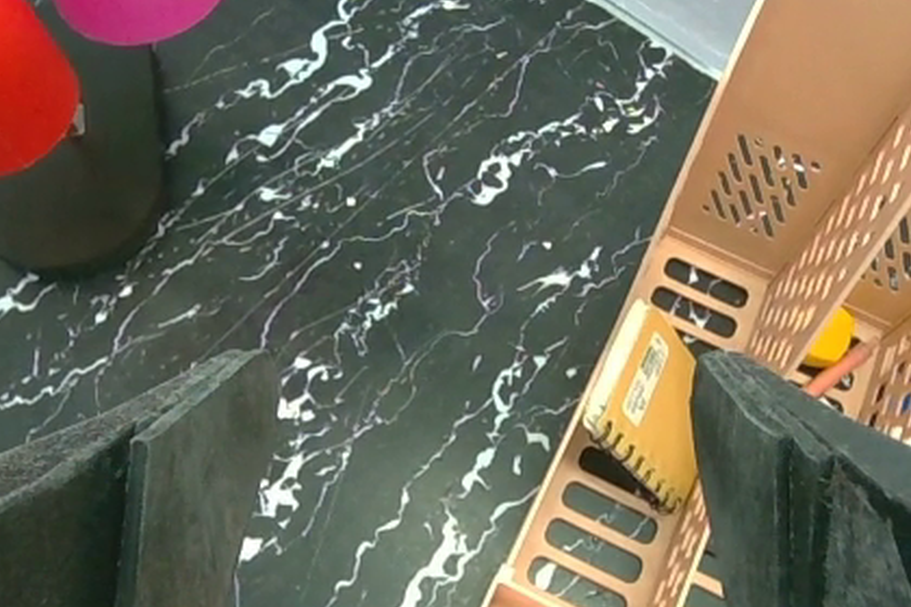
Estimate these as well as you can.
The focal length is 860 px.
Aligning the TCP with the yellow notepad near column 638, row 404 requires a shift to the right.
Depth-wise, along the approach, the yellow notepad near column 638, row 404 lies in front of the fingers by 0.15 m.
